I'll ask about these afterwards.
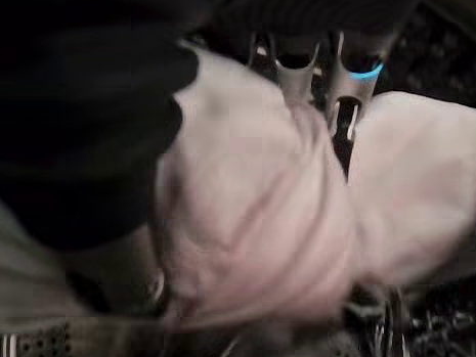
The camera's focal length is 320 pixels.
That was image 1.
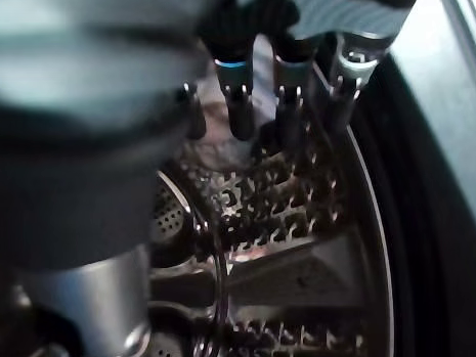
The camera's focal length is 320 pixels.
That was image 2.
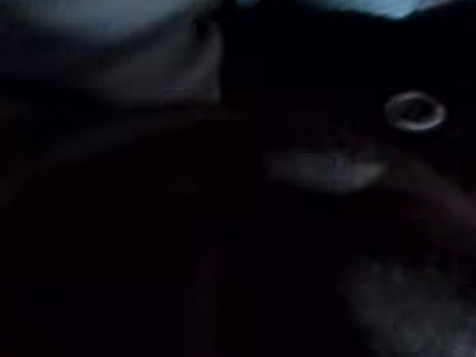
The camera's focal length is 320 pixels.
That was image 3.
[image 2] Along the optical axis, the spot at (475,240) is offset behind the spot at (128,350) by 7.7 centimetres.
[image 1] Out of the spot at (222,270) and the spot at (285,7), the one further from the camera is the spot at (222,270).
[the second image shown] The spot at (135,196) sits 6.8 centimetres from the camera.
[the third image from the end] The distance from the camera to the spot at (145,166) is 6.8 centimetres.
